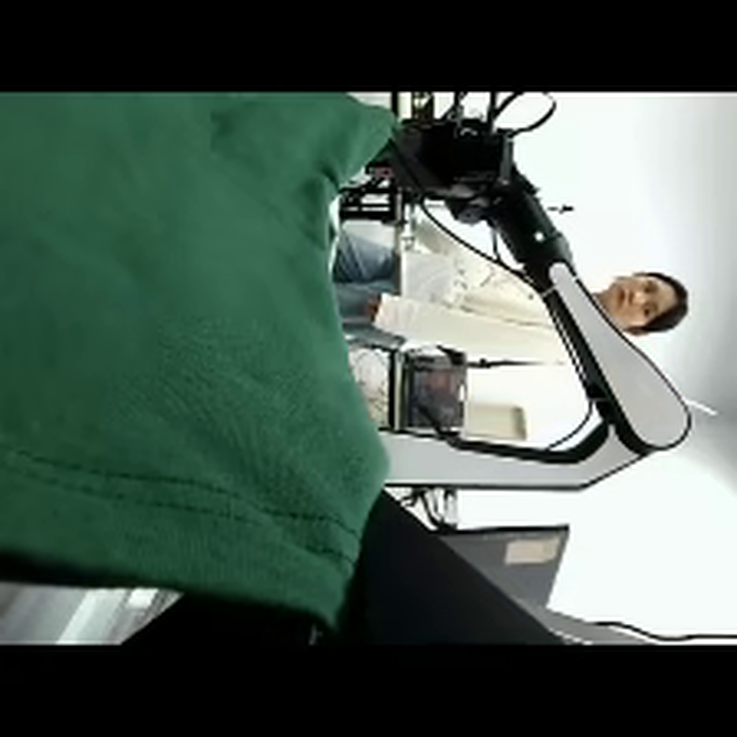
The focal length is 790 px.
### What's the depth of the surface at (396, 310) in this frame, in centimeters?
218.0 centimeters

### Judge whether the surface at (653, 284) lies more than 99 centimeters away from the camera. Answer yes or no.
yes

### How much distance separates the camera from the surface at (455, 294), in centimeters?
222.0 centimeters

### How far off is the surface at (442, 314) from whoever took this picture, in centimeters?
212.3 centimeters

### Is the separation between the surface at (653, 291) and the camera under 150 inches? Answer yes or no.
yes

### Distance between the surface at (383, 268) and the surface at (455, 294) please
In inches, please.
10.6 inches

